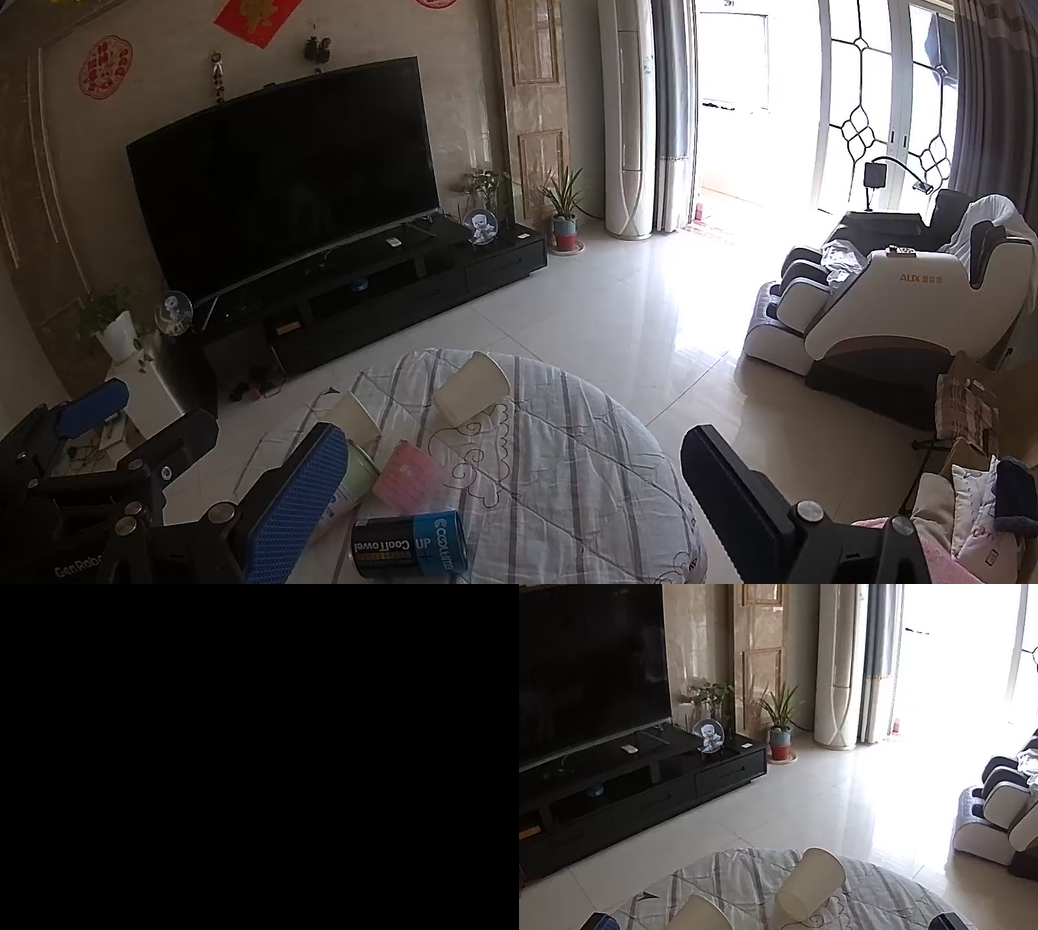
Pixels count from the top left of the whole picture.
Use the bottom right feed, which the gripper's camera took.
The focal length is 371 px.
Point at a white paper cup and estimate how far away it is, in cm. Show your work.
Pixel: (810, 883)
Edges: (782, 909), (835, 857)
Size in pixels = sqrt((835 - 782)^2 + (909 - 857)^2) = 74 px
Actual size ≈ 10.3 cm
Distance from the camera = focal length * actual size / size in pixels = 371 * 10.3 / 74 = 51.6 cm
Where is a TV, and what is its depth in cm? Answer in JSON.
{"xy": [528, 684], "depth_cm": 132.6}
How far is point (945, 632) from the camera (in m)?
2.694
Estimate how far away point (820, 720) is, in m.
2.847
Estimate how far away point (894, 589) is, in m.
2.385
